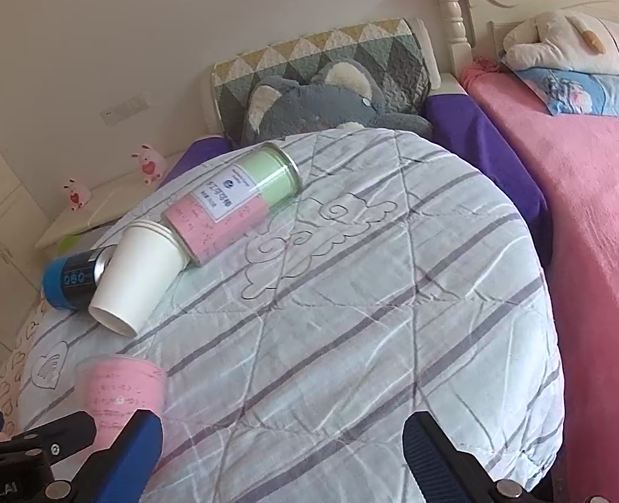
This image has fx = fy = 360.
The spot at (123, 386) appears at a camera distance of 19.4 cm.
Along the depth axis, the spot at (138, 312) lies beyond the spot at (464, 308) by 6.1 cm.
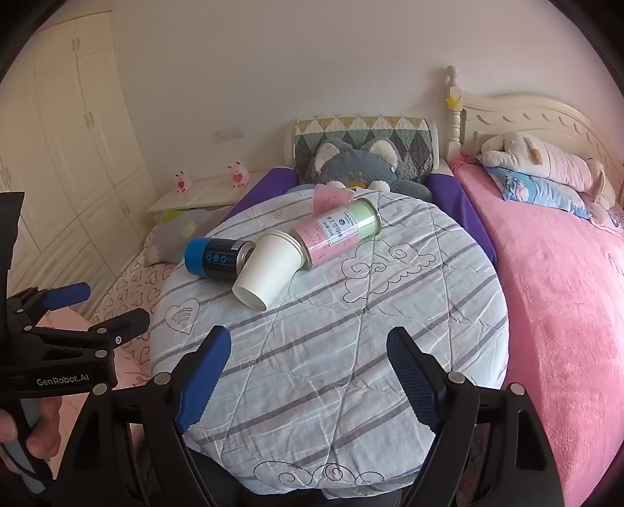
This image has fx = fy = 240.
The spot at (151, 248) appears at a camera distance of 121.7 cm.
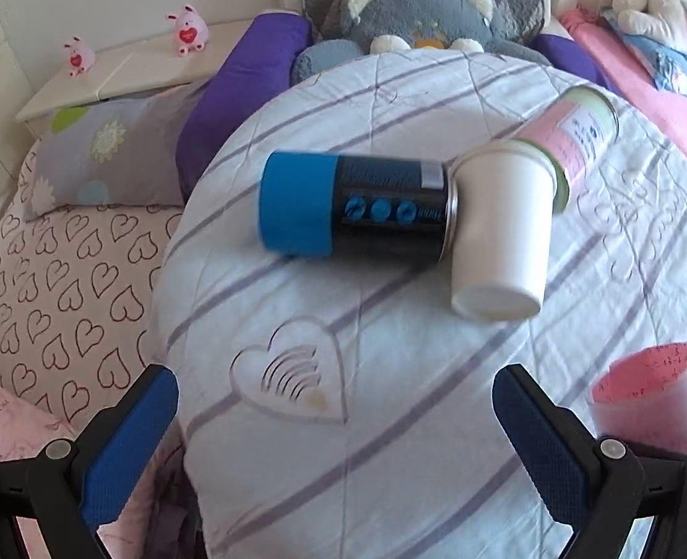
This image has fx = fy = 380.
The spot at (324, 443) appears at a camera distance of 19.1 cm.
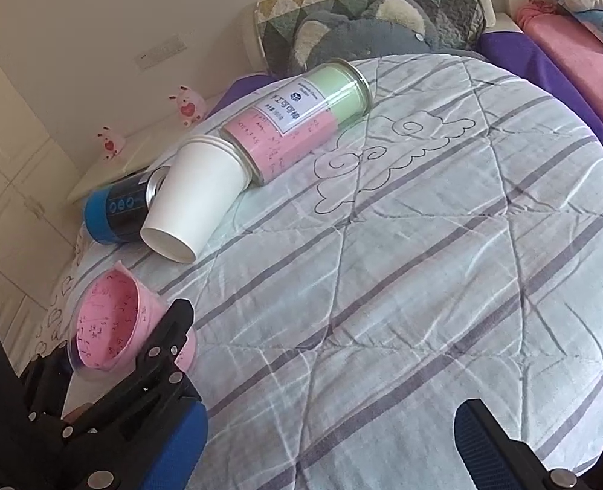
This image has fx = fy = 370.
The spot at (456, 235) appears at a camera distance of 21.6 cm.
